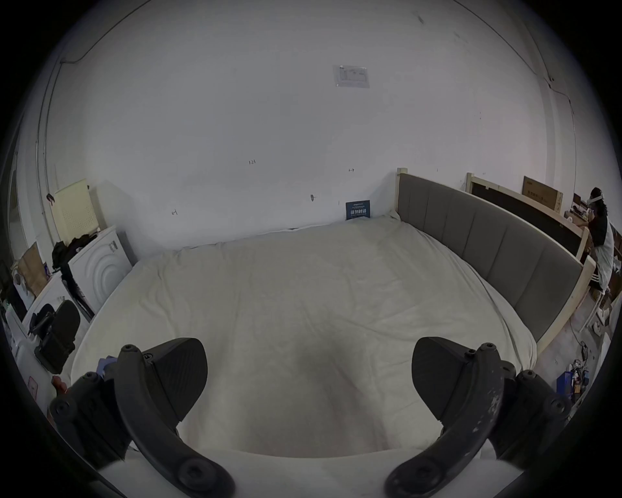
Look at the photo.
Of the two, the spot at pixel x=219, y=231 and the spot at pixel x=318, y=142, the one nearest the camera is the spot at pixel x=318, y=142.
From the viewpoint of this photo, the spot at pixel x=296, y=143 is 38.3 inches away.
The spot at pixel x=154, y=268 lies at roughly 34.3 inches from the camera.
The distance from the spot at pixel x=219, y=231 to the spot at pixel x=248, y=127 is 27.7 inches.
